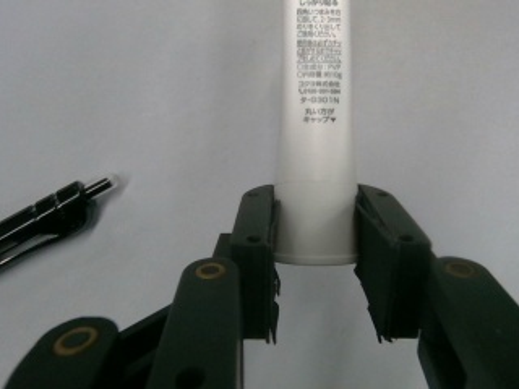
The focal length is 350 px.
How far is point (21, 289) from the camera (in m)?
0.125
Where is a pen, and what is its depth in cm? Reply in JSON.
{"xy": [51, 219], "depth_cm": 12.0}
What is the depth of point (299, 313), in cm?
13.5
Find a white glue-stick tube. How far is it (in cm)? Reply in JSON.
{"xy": [315, 188], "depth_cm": 8.2}
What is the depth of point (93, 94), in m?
0.137
